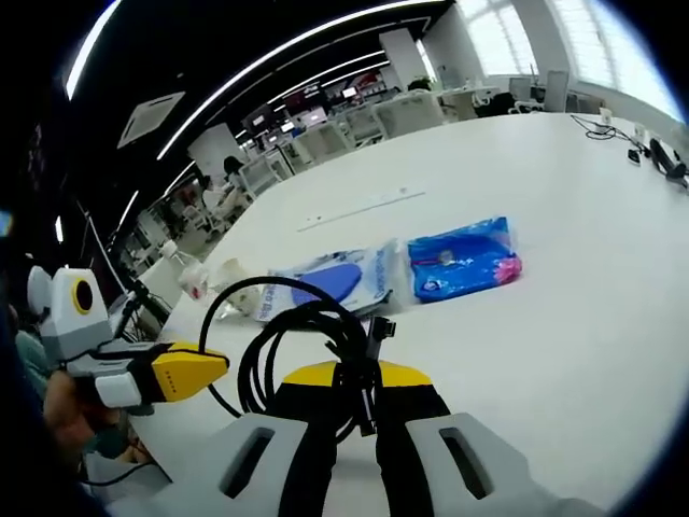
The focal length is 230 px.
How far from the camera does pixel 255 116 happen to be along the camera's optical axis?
2772mm

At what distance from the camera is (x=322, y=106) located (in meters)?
2.76

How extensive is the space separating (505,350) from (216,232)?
15.749ft

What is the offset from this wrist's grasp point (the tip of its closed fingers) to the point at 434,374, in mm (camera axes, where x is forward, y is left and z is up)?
(50, -61, -45)

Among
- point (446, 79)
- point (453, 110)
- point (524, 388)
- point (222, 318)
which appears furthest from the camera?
point (446, 79)

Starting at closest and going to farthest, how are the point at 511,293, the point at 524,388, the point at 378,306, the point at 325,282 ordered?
the point at 524,388, the point at 511,293, the point at 378,306, the point at 325,282

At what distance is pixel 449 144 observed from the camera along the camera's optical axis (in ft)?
1.91

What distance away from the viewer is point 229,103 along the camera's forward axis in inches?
152.74

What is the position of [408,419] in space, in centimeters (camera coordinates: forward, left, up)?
(6.0, -1.8, -5.2)

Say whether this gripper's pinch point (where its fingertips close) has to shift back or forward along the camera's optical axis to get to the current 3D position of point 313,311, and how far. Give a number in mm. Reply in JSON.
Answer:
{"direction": "forward", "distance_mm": 21}

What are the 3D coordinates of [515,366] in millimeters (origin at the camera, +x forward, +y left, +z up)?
(145, -140, -91)

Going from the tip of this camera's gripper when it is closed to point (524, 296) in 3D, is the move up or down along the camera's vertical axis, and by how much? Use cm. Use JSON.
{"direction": "up", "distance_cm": 2.0}

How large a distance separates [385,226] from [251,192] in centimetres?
278.8

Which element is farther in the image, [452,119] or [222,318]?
[452,119]

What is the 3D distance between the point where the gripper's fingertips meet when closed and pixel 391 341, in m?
0.10

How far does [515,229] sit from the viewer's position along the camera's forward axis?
254 mm

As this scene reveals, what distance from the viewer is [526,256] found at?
8.54 inches

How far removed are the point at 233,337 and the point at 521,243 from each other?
0.45 meters

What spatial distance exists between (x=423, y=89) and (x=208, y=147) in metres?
5.53

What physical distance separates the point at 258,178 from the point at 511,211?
3.05 m

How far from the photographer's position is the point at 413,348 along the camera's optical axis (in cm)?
20.6

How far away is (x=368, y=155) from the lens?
30.73 inches

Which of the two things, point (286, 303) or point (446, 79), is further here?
point (446, 79)

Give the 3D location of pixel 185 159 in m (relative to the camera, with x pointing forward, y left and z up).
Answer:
(4.278, 4.419, 2.695)

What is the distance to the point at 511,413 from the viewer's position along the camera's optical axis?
0.12m

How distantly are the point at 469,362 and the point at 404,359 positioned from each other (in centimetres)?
6.4

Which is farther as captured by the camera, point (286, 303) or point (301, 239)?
point (301, 239)
